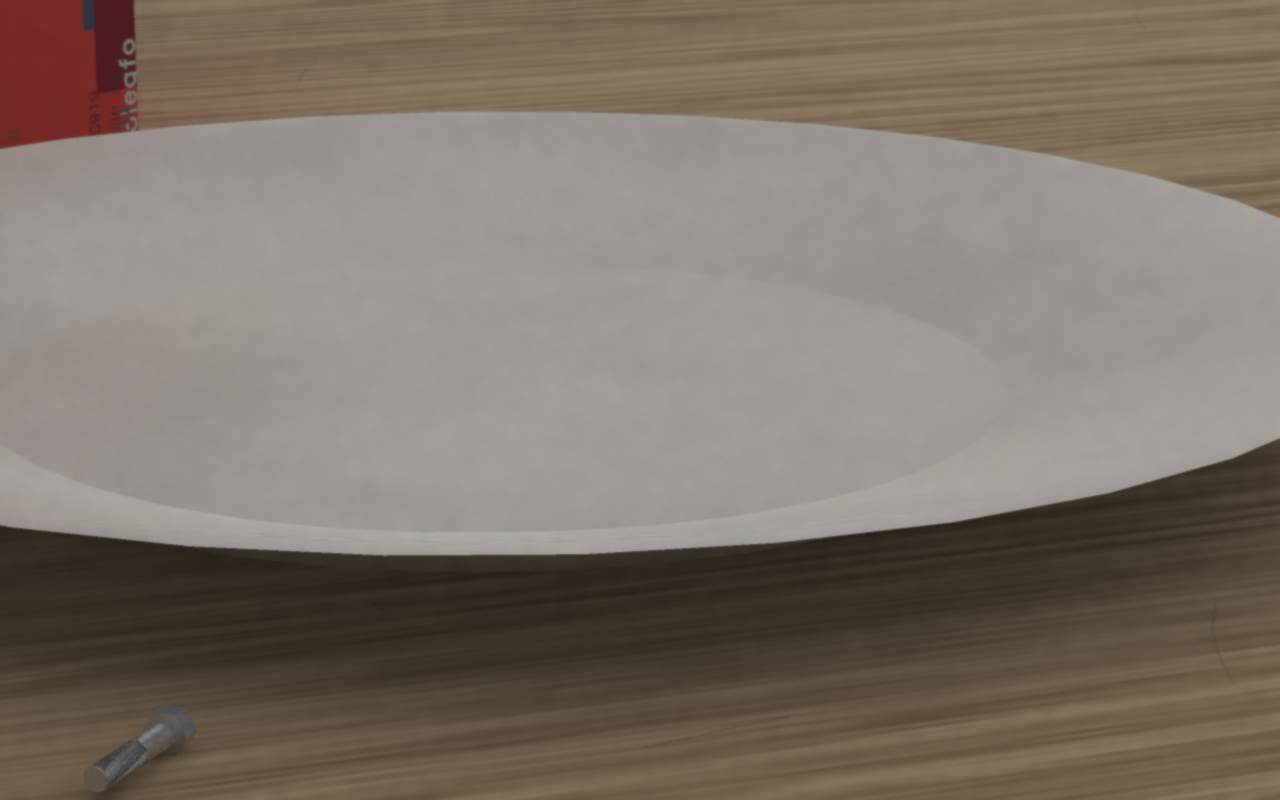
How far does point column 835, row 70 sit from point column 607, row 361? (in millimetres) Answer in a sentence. The distance from point column 607, row 361 to point column 835, row 70 is 253 millimetres.
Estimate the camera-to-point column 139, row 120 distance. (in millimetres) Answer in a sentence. In this image, the depth of point column 139, row 120 is roughly 757 millimetres.
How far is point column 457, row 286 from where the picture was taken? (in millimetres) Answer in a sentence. Point column 457, row 286 appears at a camera distance of 611 millimetres.
